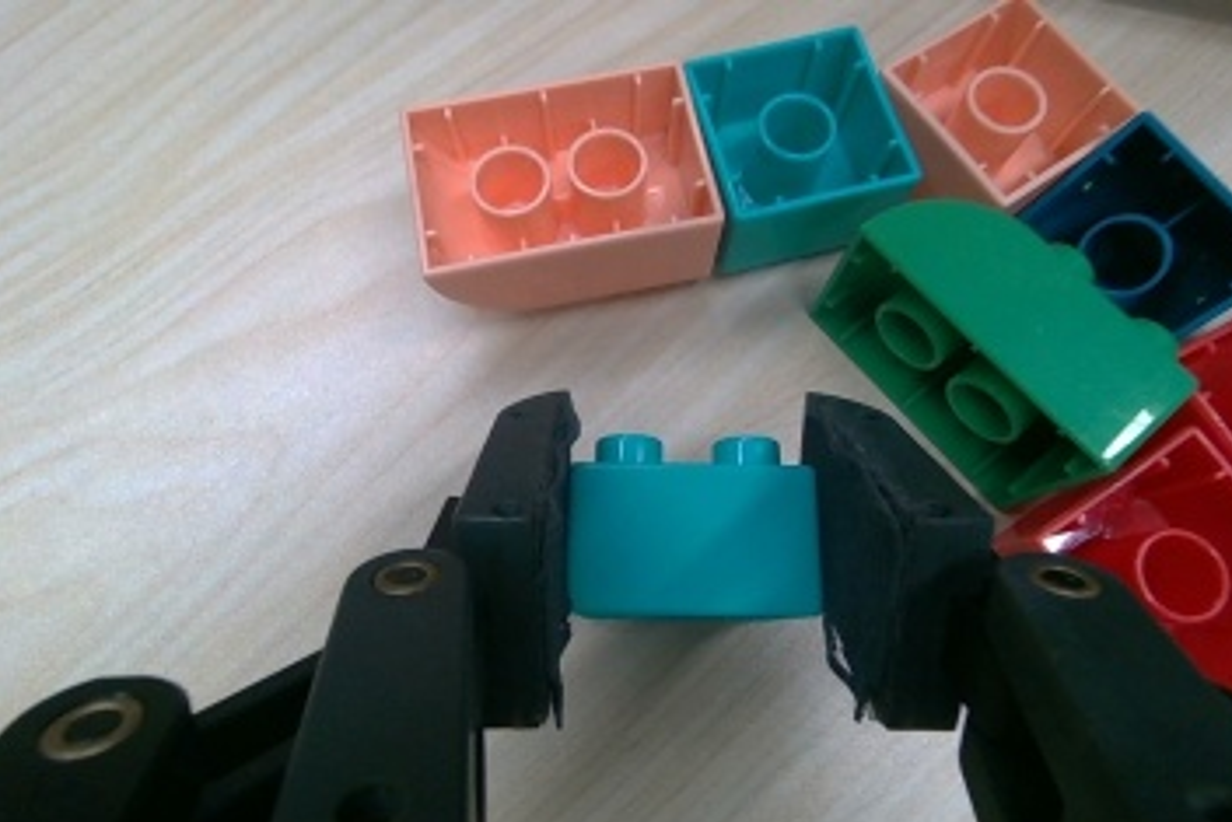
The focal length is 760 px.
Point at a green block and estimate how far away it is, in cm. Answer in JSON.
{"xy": [1037, 379], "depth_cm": 10.3}
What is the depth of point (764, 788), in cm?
11.8
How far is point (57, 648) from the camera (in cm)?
12.5
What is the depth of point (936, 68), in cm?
13.1
